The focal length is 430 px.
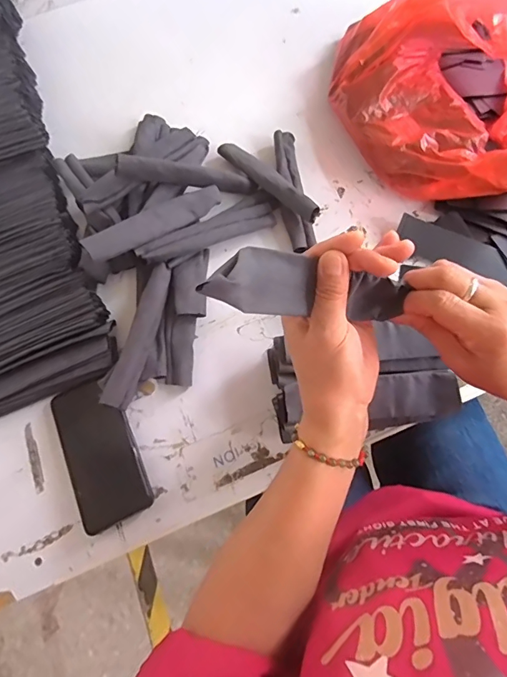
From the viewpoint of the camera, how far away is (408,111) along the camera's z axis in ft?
1.880

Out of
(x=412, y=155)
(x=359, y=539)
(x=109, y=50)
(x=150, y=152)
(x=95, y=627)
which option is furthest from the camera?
(x=95, y=627)

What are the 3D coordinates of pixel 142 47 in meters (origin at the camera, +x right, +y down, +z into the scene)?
(-0.200, -0.528, 0.755)

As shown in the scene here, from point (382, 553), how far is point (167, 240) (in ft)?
1.359

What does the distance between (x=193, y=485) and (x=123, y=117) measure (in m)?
0.575

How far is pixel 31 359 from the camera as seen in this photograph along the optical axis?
532 millimetres

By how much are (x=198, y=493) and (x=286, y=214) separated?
14.23 inches

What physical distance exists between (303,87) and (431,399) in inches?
20.21

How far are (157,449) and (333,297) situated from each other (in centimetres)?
33.0

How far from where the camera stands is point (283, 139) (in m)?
0.608

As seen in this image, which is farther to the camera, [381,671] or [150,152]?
[150,152]

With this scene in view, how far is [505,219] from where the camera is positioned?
0.547m

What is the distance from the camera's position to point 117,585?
1224 millimetres

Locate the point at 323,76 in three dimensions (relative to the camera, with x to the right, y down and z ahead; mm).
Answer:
(112, -419, 655)

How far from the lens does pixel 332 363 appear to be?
0.299 meters

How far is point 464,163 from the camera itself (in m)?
0.516

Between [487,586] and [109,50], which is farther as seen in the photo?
[109,50]

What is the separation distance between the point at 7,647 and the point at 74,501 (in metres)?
1.022

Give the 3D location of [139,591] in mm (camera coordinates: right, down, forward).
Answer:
(-294, 656, 1229)

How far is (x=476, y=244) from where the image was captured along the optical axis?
21.71 inches

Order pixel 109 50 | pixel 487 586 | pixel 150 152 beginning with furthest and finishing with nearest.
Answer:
pixel 109 50
pixel 150 152
pixel 487 586

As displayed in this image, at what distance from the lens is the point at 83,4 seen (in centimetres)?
74.4

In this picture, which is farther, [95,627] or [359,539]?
[95,627]
